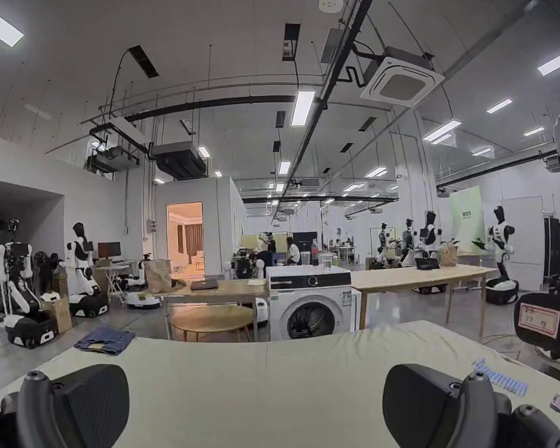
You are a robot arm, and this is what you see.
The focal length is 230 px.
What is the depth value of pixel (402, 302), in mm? 3388 millimeters
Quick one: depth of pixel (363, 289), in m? 1.474 meters
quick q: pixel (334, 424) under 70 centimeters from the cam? yes
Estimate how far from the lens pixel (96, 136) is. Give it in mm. 3706 millimeters
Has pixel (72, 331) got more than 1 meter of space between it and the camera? yes
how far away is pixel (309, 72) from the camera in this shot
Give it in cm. 487.2 centimeters
